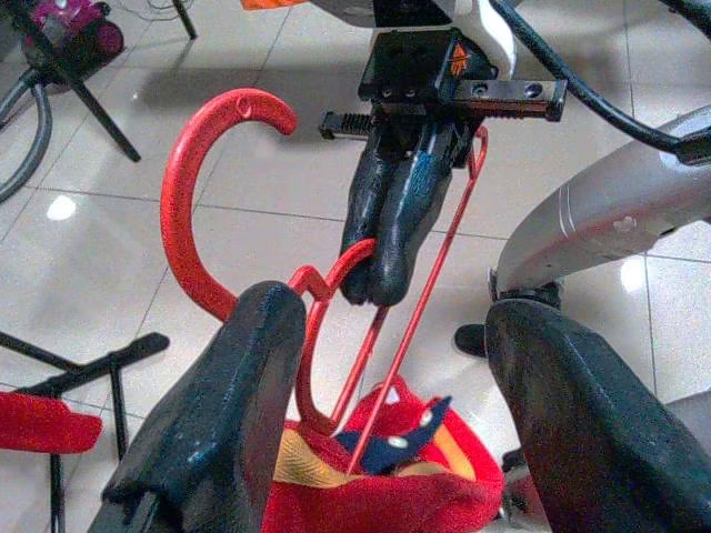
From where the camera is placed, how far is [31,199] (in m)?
1.16

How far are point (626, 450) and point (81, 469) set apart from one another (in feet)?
3.51

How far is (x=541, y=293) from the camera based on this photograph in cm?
59.2

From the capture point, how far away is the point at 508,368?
97 millimetres

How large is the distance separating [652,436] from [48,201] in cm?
139.1

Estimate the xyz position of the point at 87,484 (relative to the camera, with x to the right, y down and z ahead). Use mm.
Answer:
(-528, 409, 871)

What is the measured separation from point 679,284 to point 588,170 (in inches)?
27.80

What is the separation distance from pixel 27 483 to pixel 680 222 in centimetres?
114.1

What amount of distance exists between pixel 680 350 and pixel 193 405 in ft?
3.44

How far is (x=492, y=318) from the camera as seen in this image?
106mm

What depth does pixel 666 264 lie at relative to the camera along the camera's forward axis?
3.087 ft

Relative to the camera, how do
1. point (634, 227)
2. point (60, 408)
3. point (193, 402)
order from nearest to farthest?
point (193, 402)
point (634, 227)
point (60, 408)

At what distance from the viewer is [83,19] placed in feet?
4.36

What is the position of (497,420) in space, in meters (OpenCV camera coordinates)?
(0.252, 0.266, 0.814)

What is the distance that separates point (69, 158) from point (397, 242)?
133.7 cm

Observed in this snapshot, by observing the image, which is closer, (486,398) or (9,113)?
(486,398)

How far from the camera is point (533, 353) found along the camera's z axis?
83mm

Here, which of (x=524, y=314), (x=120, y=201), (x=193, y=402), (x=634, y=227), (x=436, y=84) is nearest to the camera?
(x=193, y=402)

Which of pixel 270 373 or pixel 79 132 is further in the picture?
pixel 79 132

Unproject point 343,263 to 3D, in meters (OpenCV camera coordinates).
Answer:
(-0.005, -0.004, 0.165)

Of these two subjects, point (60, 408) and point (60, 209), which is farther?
point (60, 209)

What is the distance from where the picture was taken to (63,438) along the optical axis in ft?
2.55

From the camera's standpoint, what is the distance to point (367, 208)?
19.4 cm
